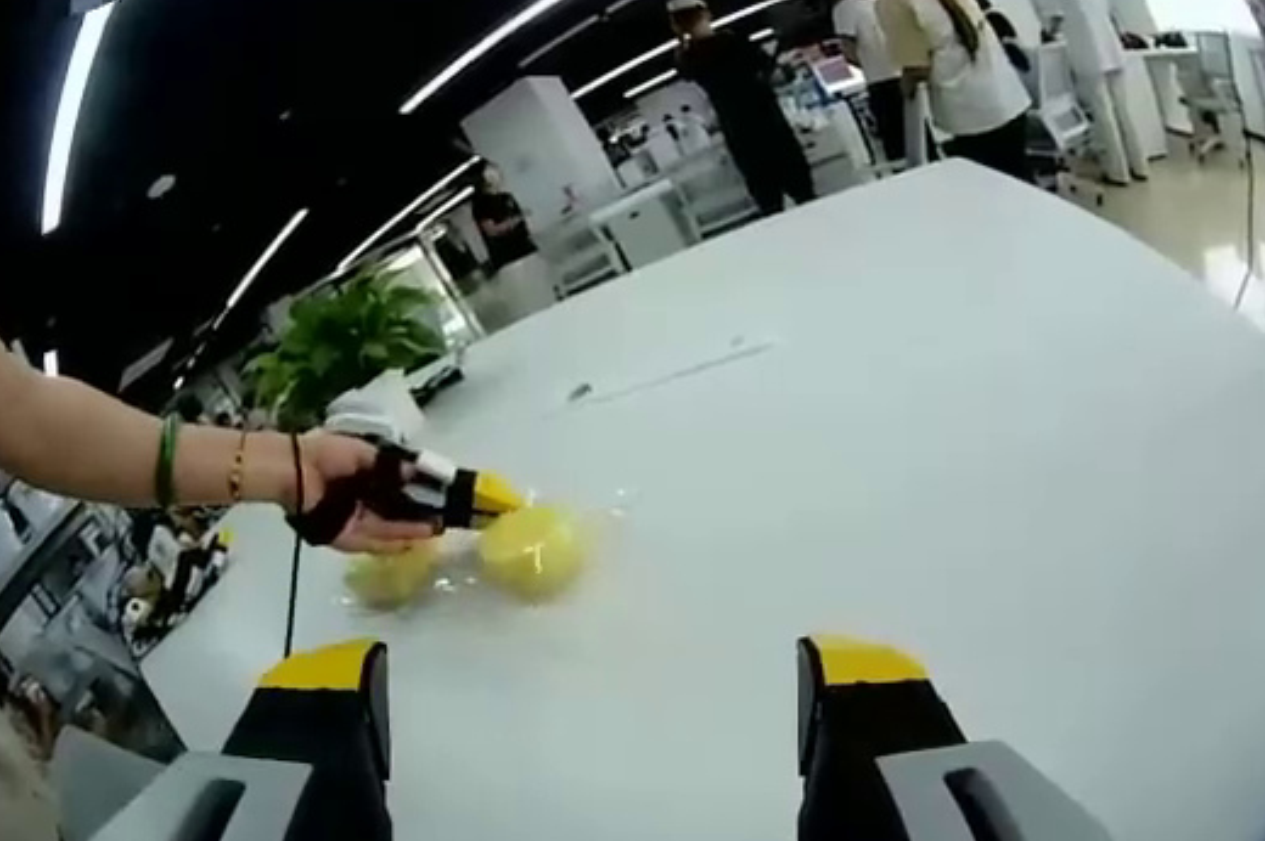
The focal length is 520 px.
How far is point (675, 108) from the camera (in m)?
5.22
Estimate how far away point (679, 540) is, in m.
0.33
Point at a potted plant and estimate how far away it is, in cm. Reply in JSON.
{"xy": [349, 334], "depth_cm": 81.5}
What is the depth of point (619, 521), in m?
0.38
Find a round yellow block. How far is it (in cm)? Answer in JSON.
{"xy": [531, 550], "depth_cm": 34.9}
